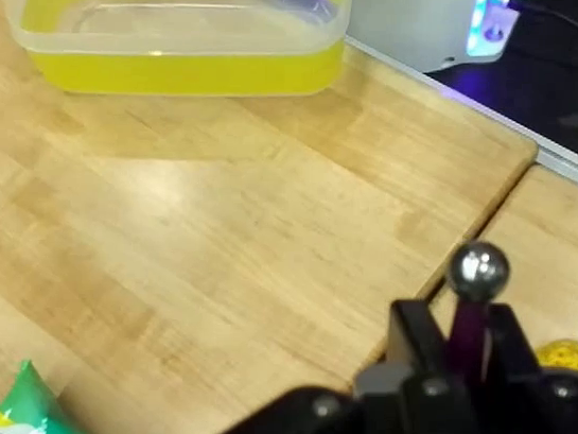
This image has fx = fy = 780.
**Question:** Say the depth of the purple handle at (467, 335).
A) 50.7 cm
B) 28.2 cm
C) 8.7 cm
D) 15.6 cm
**Answer:** D

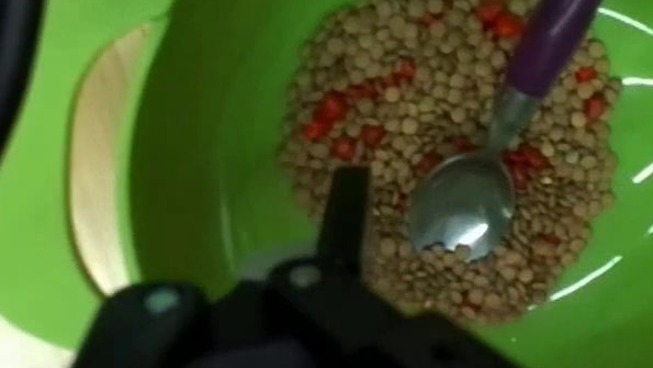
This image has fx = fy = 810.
**Question:** Say the depth of the surface at (575, 129).
A) 39.9 cm
B) 25.9 cm
C) 61.5 cm
**Answer:** B

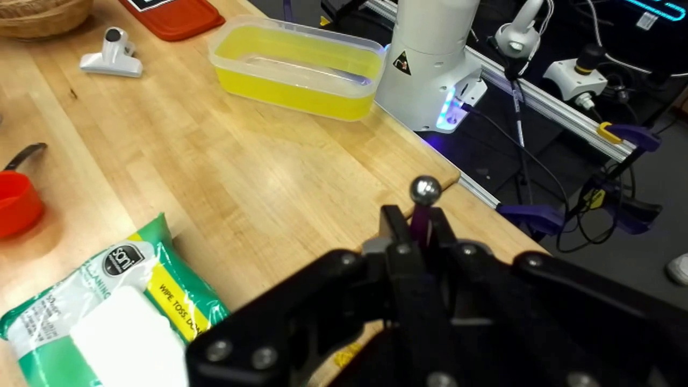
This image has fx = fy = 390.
**Question:** Say the depth of the surface at (453, 42).
A) 55.7 cm
B) 119.5 cm
**Answer:** A

